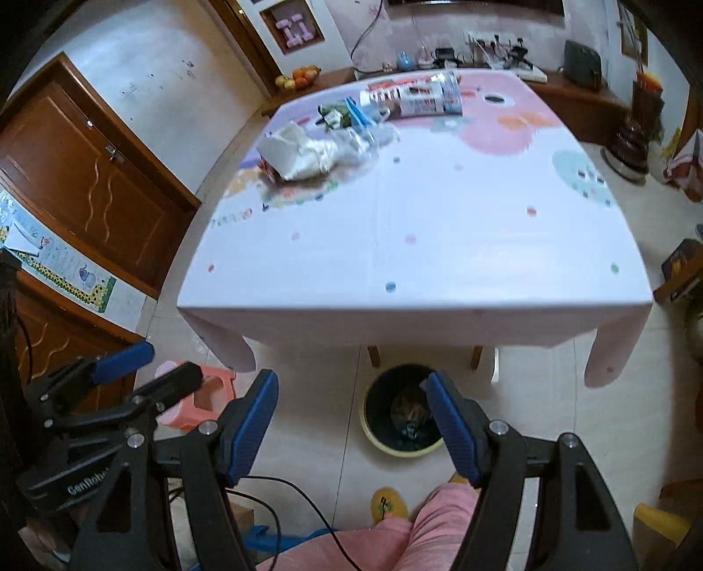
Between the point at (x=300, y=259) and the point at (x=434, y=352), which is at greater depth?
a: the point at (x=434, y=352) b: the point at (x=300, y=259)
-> a: the point at (x=434, y=352)
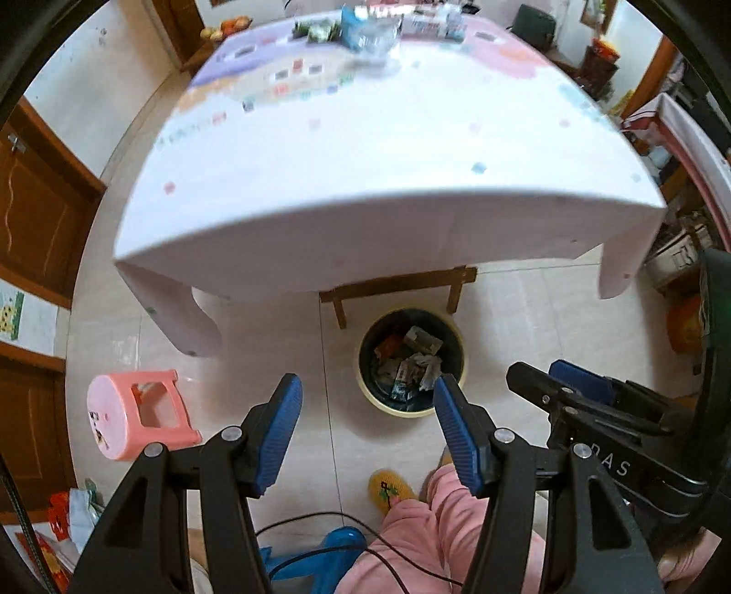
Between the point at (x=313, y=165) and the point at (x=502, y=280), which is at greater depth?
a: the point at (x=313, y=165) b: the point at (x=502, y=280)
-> b: the point at (x=502, y=280)
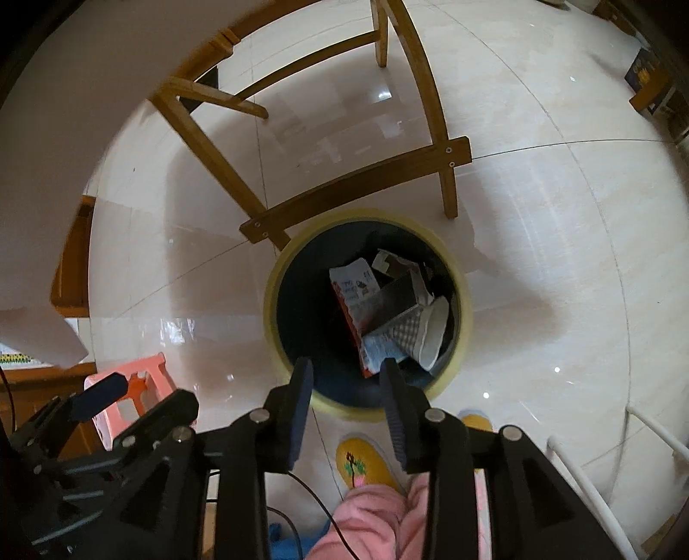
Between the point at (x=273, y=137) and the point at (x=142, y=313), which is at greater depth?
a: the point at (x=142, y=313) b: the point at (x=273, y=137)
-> a: the point at (x=142, y=313)
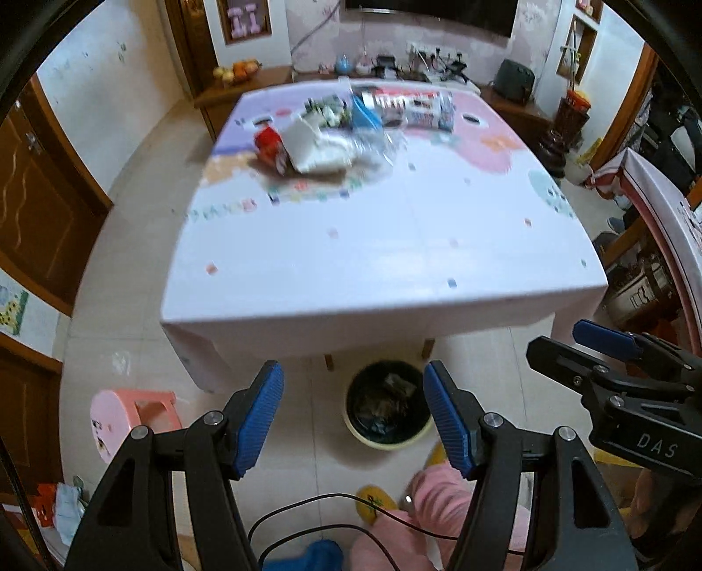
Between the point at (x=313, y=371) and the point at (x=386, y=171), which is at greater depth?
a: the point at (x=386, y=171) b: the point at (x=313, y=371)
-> b: the point at (x=313, y=371)
